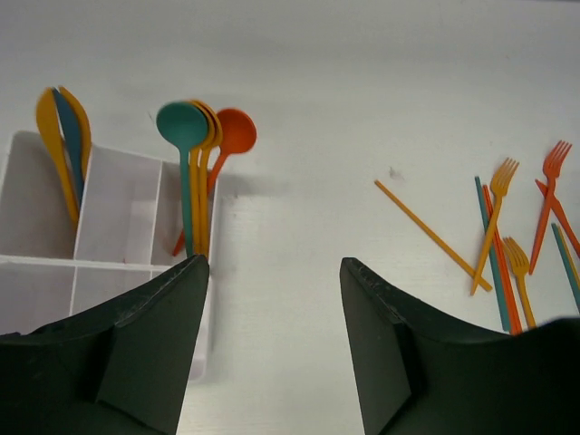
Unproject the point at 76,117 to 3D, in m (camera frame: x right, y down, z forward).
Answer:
(-0.153, -0.077, 0.256)

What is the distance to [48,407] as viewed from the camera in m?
0.057

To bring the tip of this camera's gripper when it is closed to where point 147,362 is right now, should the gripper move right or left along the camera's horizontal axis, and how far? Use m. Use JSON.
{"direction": "left", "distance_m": 0.030}

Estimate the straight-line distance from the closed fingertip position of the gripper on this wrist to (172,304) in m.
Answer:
0.052

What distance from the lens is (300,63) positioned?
0.438 metres

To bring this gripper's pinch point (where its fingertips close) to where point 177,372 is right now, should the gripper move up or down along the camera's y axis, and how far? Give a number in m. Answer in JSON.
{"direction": "down", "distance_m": 0.031}

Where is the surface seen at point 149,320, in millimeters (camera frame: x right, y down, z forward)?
(-35, 25, 90)

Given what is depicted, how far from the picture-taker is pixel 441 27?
47.1 cm

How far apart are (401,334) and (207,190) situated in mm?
281

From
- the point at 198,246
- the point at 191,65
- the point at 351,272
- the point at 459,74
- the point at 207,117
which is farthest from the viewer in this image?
the point at 459,74

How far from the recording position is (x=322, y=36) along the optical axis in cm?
44.8

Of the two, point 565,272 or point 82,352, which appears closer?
point 82,352

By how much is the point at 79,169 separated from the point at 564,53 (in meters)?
0.619

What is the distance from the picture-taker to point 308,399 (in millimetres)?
376

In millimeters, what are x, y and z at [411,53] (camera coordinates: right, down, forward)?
(164, -222, 459)

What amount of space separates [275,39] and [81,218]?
12.50 inches

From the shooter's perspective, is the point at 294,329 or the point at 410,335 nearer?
the point at 410,335

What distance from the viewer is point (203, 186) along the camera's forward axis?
1.066 feet

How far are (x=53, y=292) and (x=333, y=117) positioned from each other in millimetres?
346

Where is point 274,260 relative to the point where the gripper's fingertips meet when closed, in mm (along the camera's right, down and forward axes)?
(-8, 25, 246)

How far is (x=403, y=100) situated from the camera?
1.464ft

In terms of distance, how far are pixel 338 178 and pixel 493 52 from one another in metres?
0.287

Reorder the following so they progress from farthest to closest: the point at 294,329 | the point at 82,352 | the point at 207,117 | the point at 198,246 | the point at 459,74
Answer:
the point at 459,74 → the point at 294,329 → the point at 198,246 → the point at 207,117 → the point at 82,352

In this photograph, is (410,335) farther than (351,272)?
No

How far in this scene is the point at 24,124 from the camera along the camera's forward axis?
1.271 ft

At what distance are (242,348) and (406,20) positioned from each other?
18.17 inches

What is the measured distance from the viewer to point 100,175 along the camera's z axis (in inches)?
11.58
